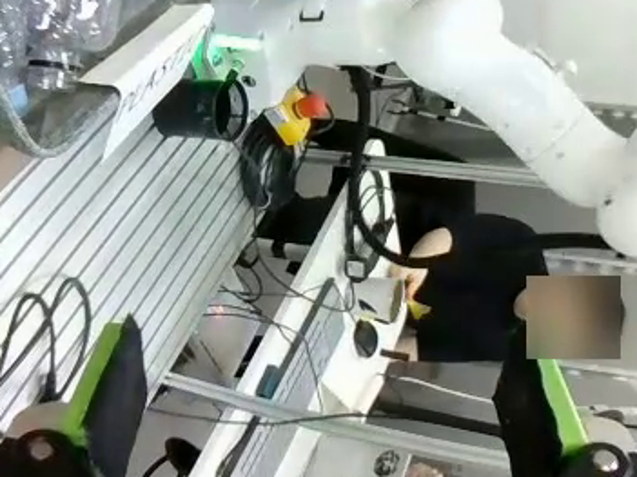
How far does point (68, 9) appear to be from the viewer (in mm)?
504

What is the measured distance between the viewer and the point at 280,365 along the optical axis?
1173mm

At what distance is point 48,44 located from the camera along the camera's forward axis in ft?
1.61

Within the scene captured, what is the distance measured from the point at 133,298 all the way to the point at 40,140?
13.61 inches

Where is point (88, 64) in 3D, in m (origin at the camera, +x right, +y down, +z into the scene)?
(-0.197, -0.149, 0.527)

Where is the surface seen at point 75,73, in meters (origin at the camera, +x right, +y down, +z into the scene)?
(-0.202, -0.137, 0.511)

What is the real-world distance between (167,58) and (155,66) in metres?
0.02

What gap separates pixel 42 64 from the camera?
0.49 metres

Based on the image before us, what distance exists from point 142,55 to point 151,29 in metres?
0.05

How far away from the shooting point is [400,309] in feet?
5.26

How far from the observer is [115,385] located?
4.93 inches

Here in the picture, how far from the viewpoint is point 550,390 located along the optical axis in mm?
118

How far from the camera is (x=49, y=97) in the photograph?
496mm

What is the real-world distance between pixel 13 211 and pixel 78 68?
0.16m

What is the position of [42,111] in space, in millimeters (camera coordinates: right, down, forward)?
(-217, -99, 480)

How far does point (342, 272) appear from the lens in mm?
1415
